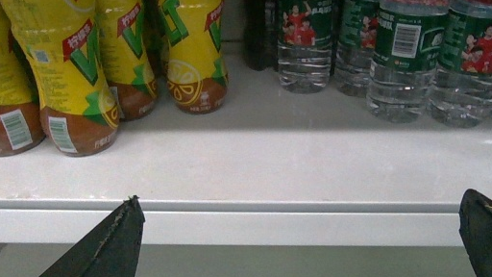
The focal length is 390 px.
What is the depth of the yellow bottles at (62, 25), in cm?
29.6
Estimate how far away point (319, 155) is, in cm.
36.5
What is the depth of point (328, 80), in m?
0.48
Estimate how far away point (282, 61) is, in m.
0.47
